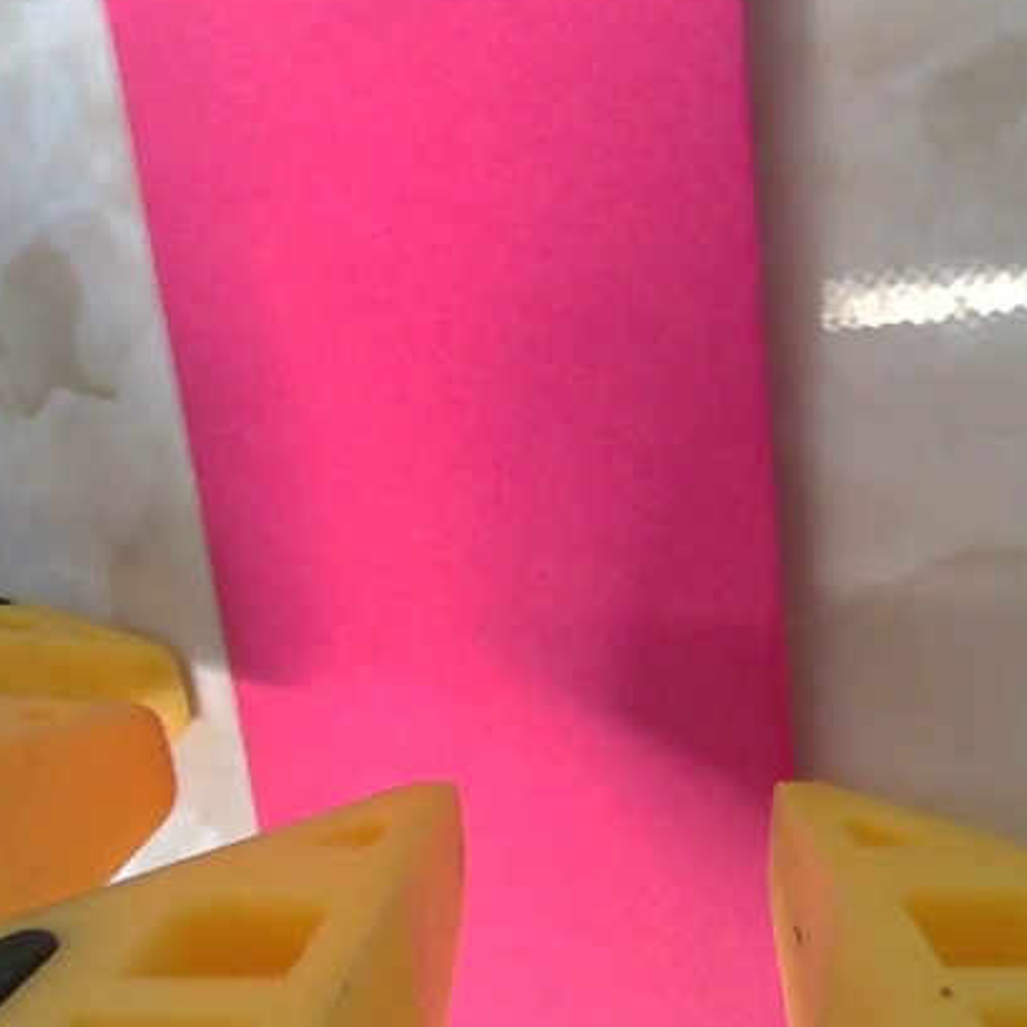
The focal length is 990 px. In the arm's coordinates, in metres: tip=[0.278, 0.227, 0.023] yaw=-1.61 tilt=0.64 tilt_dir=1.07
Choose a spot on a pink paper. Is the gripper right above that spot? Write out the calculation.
Pink paper: pixel (438, 86)
Where the gripper would land: (686, 772)
Offset right in the image ~ -0.030 m
Offset up in the image ~ 0.072 m
Image right, in the arm's axes = (cos(yaw), sin(yaw)) = (cos(-1.61), sin(-1.61)) = (-0.039, -0.999)
Image up, in the arm's axes = (-sin(yaw), cos(yaw)) = (0.999, -0.039)
Move = offset right * image right + offset up * image up = -0.030 * (-0.039, -0.999) + 0.072 * (0.999, -0.039) = (0.073, 0.027) m
Target = tip + move = (0.278, 0.227) + (0.073, 0.027) = (0.351, 0.254) m
Distance to move = sqrt(0.073**2 + 0.027**2) = 0.078 m
Lined up (within 0.02 m)? 0.078 >= 0.02, so no
